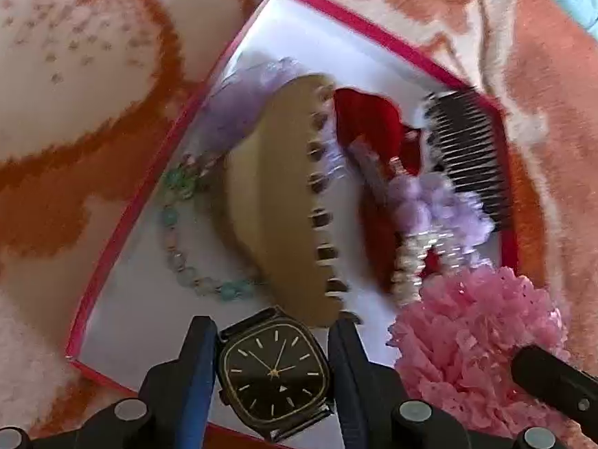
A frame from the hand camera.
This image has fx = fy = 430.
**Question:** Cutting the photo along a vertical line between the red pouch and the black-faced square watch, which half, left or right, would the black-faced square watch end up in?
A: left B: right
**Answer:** A

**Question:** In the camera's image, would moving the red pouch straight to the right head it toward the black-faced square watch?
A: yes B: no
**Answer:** B

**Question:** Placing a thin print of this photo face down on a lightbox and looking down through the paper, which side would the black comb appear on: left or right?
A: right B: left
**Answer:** B

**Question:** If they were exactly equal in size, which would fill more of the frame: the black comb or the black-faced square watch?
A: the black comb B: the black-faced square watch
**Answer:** B

